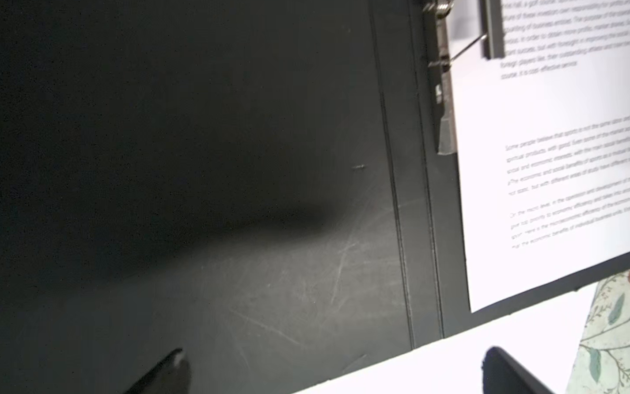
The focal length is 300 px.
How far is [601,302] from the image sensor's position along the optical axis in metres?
0.199

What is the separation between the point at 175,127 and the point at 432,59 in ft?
0.414

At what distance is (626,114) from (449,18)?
13.9cm

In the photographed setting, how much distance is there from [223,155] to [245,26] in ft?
0.177

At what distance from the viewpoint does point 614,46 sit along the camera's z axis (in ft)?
0.549

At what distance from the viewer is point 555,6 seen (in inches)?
6.18

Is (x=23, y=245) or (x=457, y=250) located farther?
(x=457, y=250)

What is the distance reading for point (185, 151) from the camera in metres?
0.137

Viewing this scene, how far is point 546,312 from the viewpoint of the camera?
0.191 metres

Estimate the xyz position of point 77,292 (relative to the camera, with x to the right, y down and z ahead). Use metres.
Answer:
(-0.103, 0.039, 0.138)

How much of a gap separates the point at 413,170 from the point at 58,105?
16.0cm

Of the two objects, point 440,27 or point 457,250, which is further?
point 457,250

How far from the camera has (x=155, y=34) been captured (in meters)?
0.128

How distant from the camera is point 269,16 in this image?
13.4 cm

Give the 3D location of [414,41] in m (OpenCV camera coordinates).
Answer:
(0.051, -0.073, 0.147)

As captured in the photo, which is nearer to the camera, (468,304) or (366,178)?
(366,178)

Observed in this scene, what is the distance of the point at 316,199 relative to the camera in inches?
5.91
